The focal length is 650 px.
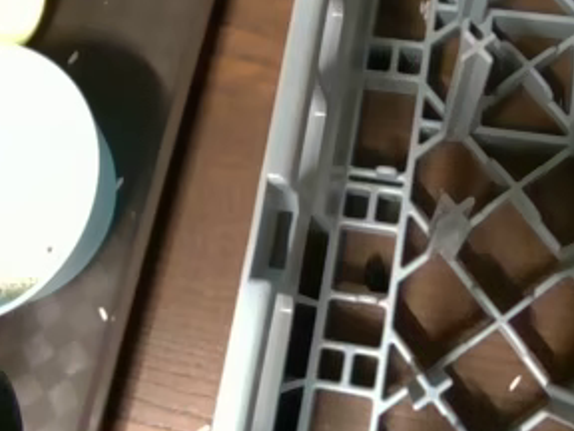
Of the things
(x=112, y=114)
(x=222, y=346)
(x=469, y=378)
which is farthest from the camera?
(x=112, y=114)

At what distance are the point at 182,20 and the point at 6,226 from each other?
0.416 feet

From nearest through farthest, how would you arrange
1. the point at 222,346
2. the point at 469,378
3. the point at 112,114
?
the point at 469,378, the point at 222,346, the point at 112,114

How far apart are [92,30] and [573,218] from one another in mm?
244

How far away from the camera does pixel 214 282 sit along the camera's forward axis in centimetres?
29.3

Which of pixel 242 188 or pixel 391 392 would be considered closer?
pixel 391 392

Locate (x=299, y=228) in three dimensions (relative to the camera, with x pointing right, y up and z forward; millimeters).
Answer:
(5, -4, 218)

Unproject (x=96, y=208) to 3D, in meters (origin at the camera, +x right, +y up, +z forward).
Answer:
(-0.077, 0.003, 0.268)

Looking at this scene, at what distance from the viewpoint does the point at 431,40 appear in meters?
0.279

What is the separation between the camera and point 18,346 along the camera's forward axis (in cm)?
30.1

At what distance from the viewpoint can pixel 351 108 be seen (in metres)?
0.267

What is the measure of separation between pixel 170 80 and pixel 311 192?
123 millimetres

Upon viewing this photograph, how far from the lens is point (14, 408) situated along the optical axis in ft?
0.329

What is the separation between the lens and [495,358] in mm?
265

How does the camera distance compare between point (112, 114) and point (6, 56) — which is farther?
point (112, 114)

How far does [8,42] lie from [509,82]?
0.239 meters

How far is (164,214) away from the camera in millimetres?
303

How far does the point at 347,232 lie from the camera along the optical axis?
276 millimetres

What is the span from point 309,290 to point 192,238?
6.4cm

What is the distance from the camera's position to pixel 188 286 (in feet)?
0.966

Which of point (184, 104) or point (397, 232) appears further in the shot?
point (184, 104)

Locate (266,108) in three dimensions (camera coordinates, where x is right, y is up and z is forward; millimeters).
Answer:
(-9, 50, 304)

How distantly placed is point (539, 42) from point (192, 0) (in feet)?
0.548
